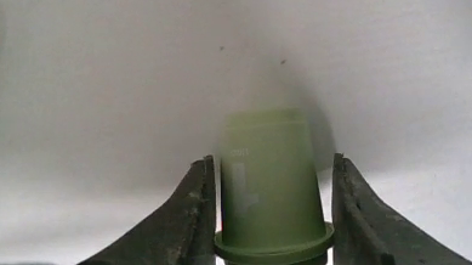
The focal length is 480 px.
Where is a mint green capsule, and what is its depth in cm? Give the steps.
Position in the image: (271, 191)
Edge pixels: (221, 194), (319, 194)
Span in pixels = 319 - 221 = 98 px
Real span ≈ 2.7 cm
Distance from the camera = focal length * real span / span in pixels = 480 * 2.7 / 98 = 13.2 cm
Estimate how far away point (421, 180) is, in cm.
14.5
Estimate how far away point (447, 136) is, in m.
0.143
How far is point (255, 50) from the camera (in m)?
0.139
